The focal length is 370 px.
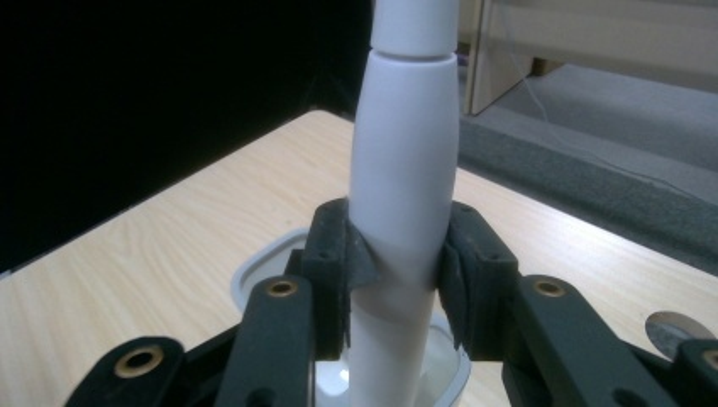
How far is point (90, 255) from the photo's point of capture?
41.8cm

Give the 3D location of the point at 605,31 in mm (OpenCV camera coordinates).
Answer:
(816, -567, 1205)

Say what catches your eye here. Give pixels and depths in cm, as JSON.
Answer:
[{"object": "toothbrush handle", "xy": [405, 204], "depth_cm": 8.1}]

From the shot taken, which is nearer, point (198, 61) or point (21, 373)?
point (21, 373)

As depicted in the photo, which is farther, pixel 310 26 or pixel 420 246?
pixel 310 26

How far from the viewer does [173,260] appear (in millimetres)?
400

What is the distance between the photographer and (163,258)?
0.403m

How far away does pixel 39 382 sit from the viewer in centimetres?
31.5

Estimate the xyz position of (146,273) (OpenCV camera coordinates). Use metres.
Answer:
(-0.225, 0.075, 0.390)

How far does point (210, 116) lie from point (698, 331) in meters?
1.060

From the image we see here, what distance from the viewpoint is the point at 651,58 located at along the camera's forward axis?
1.159 meters

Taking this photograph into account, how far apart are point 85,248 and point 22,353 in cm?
12.5

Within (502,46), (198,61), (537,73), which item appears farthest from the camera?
(537,73)

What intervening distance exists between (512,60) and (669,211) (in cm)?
90.2

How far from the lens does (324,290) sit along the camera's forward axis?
7.2 cm

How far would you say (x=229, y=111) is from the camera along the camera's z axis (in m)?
1.068

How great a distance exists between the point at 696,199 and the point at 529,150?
54.9 cm

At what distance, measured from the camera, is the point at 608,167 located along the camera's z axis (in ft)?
4.495
